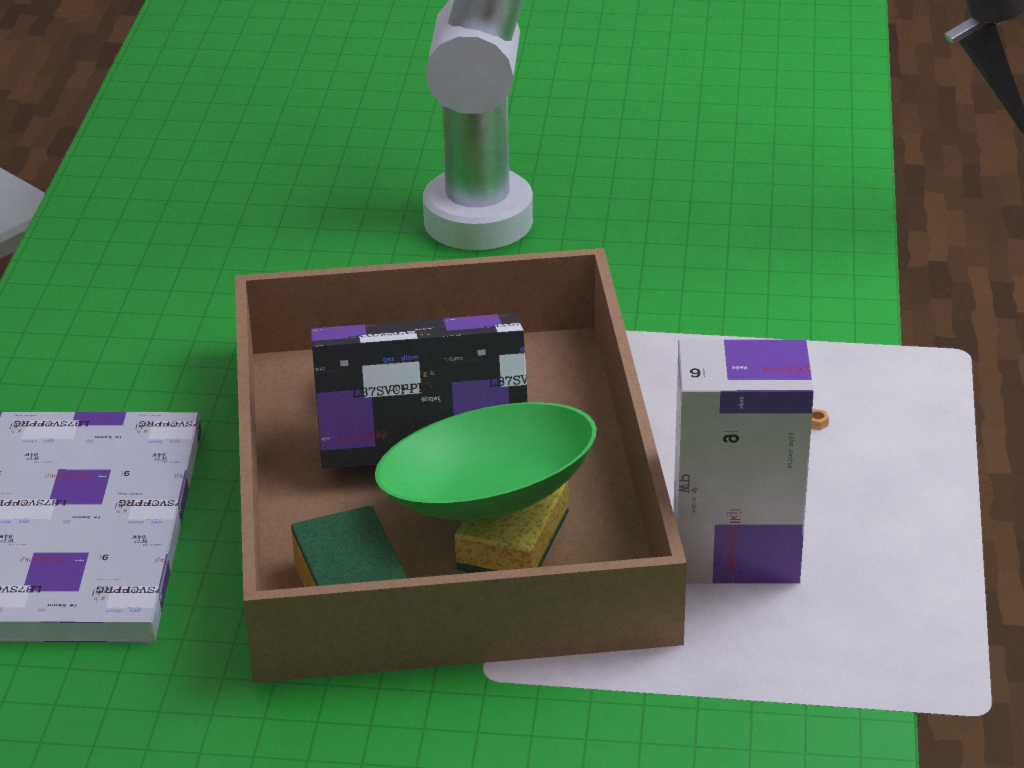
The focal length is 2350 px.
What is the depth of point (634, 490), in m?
1.778
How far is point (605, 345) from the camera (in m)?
1.890
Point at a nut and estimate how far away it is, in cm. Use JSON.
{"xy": [819, 419], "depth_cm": 183.7}
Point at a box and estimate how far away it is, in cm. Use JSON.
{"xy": [742, 459], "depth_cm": 162.6}
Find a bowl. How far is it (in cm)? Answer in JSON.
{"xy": [487, 460], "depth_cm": 175.0}
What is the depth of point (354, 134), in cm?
222.9
